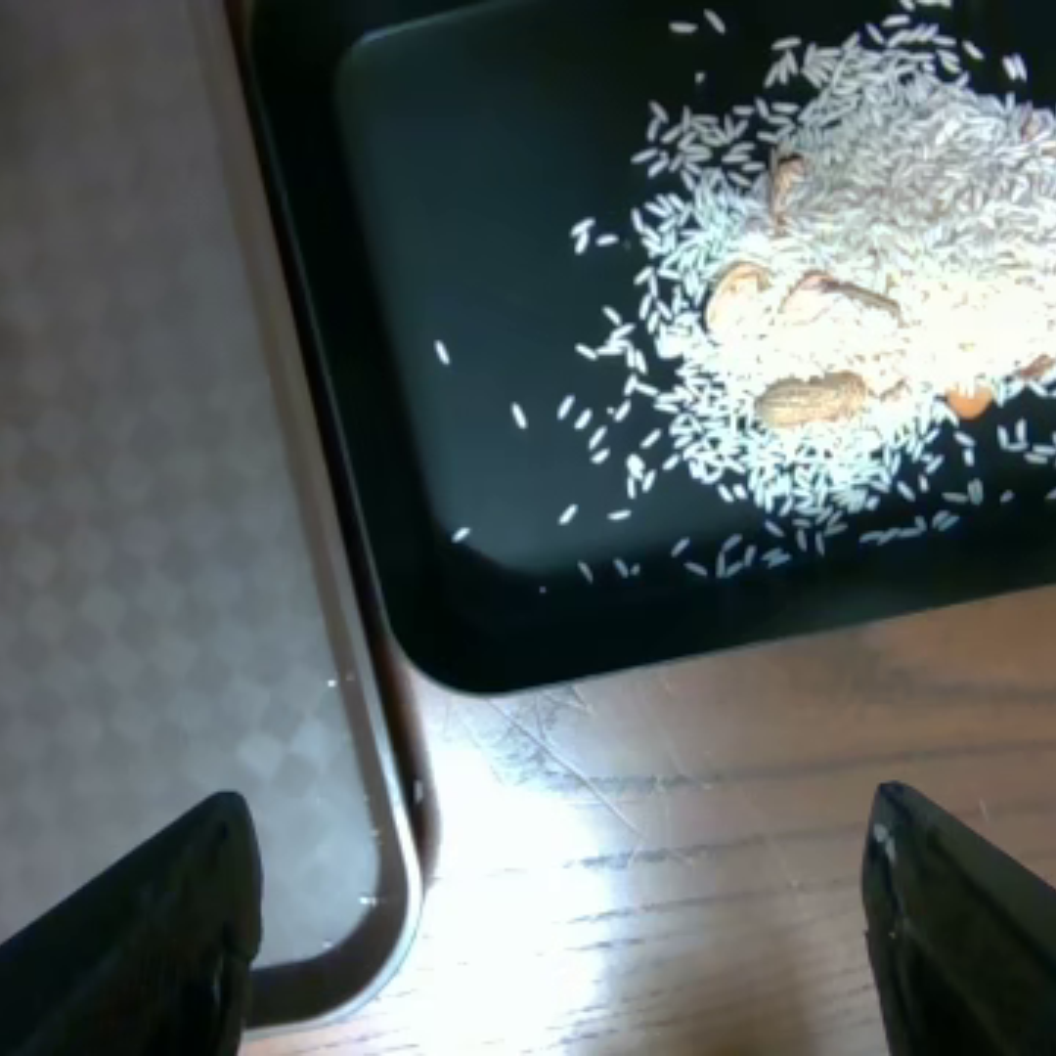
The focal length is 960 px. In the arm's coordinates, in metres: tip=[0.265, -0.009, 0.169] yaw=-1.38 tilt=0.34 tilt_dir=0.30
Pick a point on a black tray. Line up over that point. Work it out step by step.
Black tray: at (450, 115)
Where the gripper would land: (570, 586)
Gap right in the image: about -0.033 m
Gap up in the image: about 0.130 m
Image right, in the arm's axes = (cos(yaw), sin(yaw)) = (cos(-1.38), sin(-1.38)) = (0.190, -0.982)
Image up, in the arm's axes = (-sin(yaw), cos(yaw)) = (0.982, 0.190)
Move = gap right * image right + gap up * image up = -0.033 * (0.190, -0.982) + 0.130 * (0.982, 0.190) = (0.121, 0.057) m
Goal = tip + move = (0.265, -0.009) + (0.121, 0.057) = (0.386, 0.048) m
Distance to move = sqrt(0.121^2 + 0.057^2) = 0.134 m
Already lined up (within 0.02 m)? 0.134 >= 0.02, so no
